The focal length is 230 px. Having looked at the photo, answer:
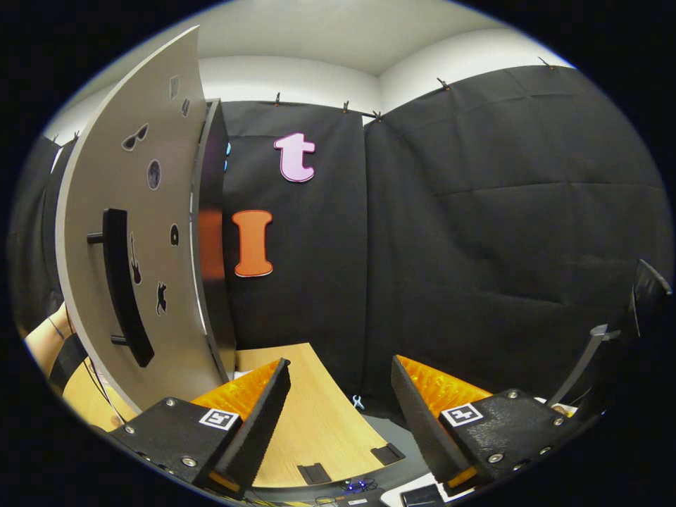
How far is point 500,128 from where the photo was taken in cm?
50.6

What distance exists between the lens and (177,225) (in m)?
0.33

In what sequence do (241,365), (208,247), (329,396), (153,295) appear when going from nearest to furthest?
(153,295), (208,247), (329,396), (241,365)

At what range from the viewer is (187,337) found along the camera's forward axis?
1.040 feet

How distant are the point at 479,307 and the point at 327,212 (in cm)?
80.5

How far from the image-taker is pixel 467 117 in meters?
0.61

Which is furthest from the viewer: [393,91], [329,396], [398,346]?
[393,91]

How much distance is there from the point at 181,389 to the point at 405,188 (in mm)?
1073

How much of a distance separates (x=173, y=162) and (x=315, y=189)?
2.641 ft

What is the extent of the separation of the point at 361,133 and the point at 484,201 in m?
0.83

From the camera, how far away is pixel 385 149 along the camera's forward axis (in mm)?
1047

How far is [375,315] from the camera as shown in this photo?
1128 millimetres

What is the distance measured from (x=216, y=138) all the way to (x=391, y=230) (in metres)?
0.84

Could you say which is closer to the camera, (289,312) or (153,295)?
(153,295)

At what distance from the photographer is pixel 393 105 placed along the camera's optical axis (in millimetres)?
1511

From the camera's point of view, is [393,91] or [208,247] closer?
[208,247]

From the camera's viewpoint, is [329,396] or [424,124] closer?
[329,396]

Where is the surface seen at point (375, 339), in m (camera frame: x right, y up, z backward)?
(0.204, -0.527, -1.128)

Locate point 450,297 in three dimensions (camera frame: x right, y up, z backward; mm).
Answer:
(420, -184, -757)

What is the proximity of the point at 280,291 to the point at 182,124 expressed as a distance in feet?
2.87

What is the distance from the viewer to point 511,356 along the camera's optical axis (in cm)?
50.1

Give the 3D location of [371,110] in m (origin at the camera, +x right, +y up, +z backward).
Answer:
(0.216, 1.054, -1.179)

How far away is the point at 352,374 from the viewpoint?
1.18 meters
